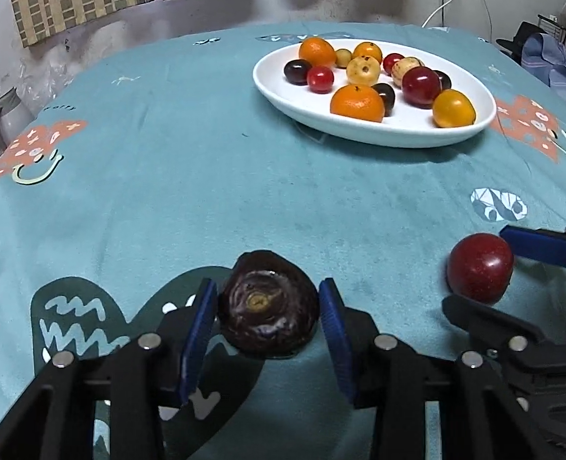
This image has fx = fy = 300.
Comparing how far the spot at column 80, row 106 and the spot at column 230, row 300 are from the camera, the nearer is the spot at column 230, row 300.
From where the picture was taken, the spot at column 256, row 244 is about 173 mm away.
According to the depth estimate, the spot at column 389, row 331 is 134 mm from the camera.
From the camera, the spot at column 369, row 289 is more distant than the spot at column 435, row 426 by 50 mm.
